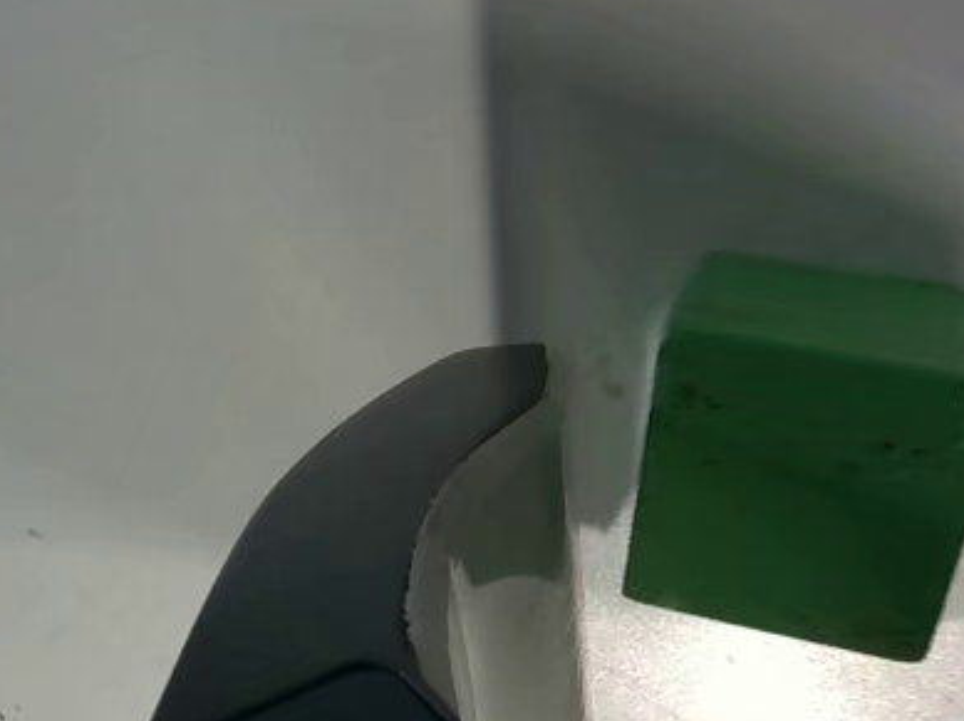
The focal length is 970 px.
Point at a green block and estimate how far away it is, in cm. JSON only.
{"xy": [828, 407], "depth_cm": 11.2}
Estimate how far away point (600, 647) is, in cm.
18.7
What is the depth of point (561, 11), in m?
0.14
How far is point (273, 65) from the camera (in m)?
0.15
